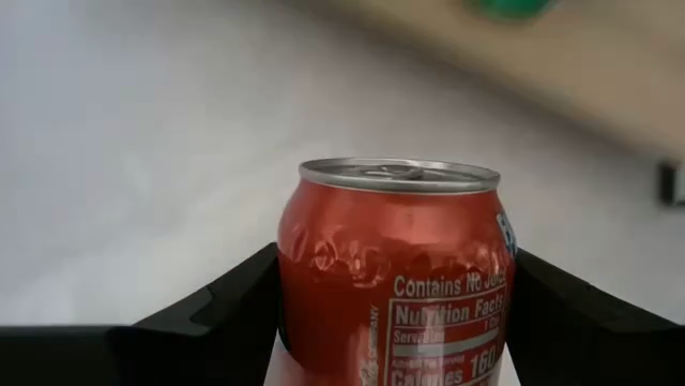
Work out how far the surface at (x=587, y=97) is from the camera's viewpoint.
16.5 cm

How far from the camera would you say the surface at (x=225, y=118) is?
16.9 cm

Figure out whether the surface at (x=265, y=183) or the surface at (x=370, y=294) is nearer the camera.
The surface at (x=370, y=294)

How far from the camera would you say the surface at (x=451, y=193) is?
7.6 cm

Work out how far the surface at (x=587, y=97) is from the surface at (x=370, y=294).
16.0 cm

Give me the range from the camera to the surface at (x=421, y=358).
7.1 cm

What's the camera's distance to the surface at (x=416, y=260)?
7.0 cm

